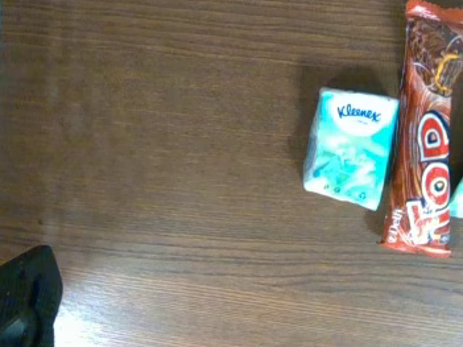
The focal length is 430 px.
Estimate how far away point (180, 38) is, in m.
0.331
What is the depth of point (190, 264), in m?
0.336
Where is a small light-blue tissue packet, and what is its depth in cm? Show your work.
Location: (350, 143)
Edge pixels: (338, 198), (362, 94)
Apparent size = sqrt((362 - 338)^2 + (198 - 94)^2) = 107 px
Real size ≈ 7.2 cm
Depth = focal length * real size / apparent size = 430 * 7.2 / 107 = 28.9 cm
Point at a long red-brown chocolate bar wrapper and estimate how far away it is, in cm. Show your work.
Location: (441, 29)
Edge pixels: (413, 252), (443, 10)
Apparent size = sqrt((443 - 413)^2 + (252 - 10)^2) = 244 px
Real size ≈ 16.8 cm
Depth = focal length * real size / apparent size = 430 * 16.8 / 244 = 29.6 cm
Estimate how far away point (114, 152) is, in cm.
34.0
